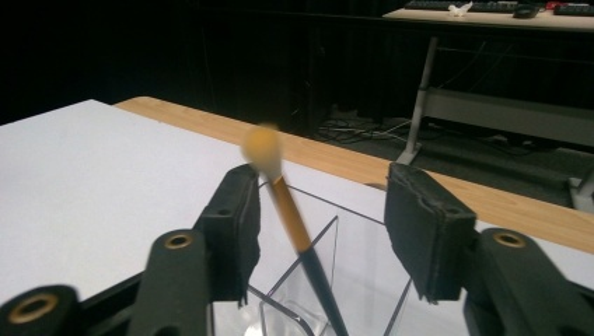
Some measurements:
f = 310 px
Is the spot at (489, 202) in front of the spot at (150, 62), as seen from the camera? Return a boolean.
Answer:
true
Depth reading at the spot at (513, 189)? No need to be exact. Reply in plain English.
Answer:
Seen from the camera, the spot at (513, 189) lies at a depth of 57 inches.
Depth-wise, which is further back, the spot at (383, 177) or the spot at (384, 268)? Reply in plain English.
Answer:
Comparing how far the spot at (383, 177) and the spot at (384, 268) are from the camera, the farther is the spot at (383, 177).
I want to know how far the spot at (573, 202) is from the camera. No need to be exact. Reply in plain English.
Answer:
Relative to the camera, the spot at (573, 202) sits at a depth of 53 inches.
What's the distance from my viewpoint to the spot at (188, 137)? No need to be exact. Reply in plain English.
Answer:
From the lens, the spot at (188, 137) is about 17 inches away.
